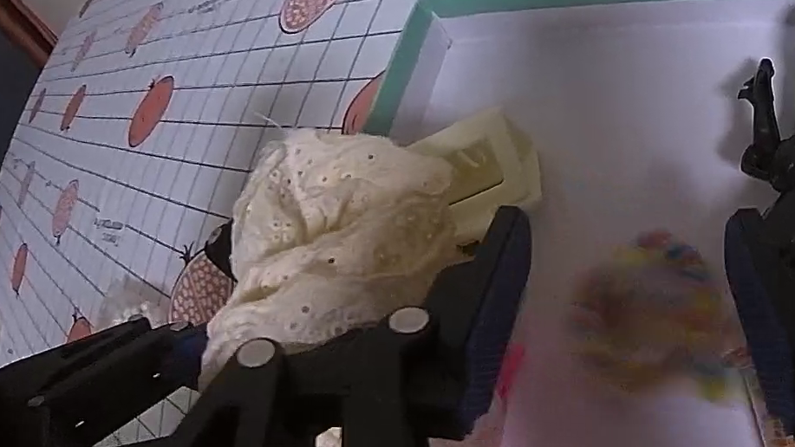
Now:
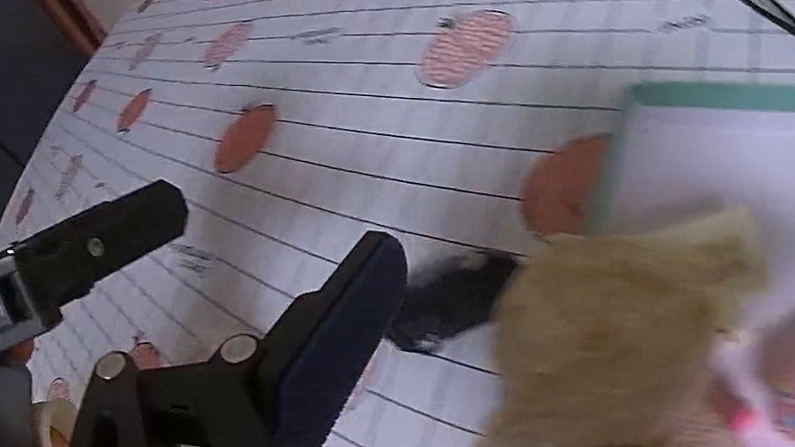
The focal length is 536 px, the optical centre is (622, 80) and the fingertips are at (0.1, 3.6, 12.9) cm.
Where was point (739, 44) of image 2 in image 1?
out of view
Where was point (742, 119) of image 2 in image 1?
[538, 18]
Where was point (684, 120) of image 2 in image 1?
[483, 27]
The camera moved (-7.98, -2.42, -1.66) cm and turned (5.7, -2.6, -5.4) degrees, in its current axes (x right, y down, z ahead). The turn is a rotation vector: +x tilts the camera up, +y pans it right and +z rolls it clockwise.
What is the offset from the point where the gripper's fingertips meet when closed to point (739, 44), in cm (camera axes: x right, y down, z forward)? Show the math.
In image 1: out of view, so can't triangulate
Depth ≈ 29.5 cm
Right of the camera = (x - centre x) × depth / focal length = (739 - 622) × 29.5 / 536 = 6.4 cm
Down from the camera = (y - centre y) × depth / focal length = (44 - 80) × 29.5 / 536 = -2.0 cm
From the fingertips = (right, down, depth) - fingertips = (6.4, -2.0, 29.5) - (0.1, 3.6, 12.9) = (6.3, -5.6, 16.6) cm
If I closed now, would that point be between the fingertips? no
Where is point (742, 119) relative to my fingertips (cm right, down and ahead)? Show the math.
In image 1: (538, 18)
Lens distortion: small
Corrected for the turn = (538, 18) rotated by (-5.7, 2.6, 5.4) degrees = (567, 65)
Shift in x = 567 - 742 = -175 px
Pixels from centre = 567 - 622 = -55 px
Depth = (focal length × move right - pixels from centre × move ahead) / shift = (536 × (-7.98) - (-55) × (-1.66)) / (-175) = (-4277.28 - 91.3) / (-175) = -4368.58 / (-175) = 25.0 cm
Right of the camera = (x - centre x) × depth / focal length = (742 - 622) × 25.0 / 536 = 5.6 cm
Down from the camera = (y - centre y) × depth / focal length = (119 - 80) × 25.0 / 536 = 1.8 cm
From the fingertips = (right, down, depth) - fingertips = (5.6, 1.8, 25.0) - (0.1, 3.6, 12.9) = (5.5, -1.8, 12.1) cm
If I closed now, would that point be between the fingertips? no
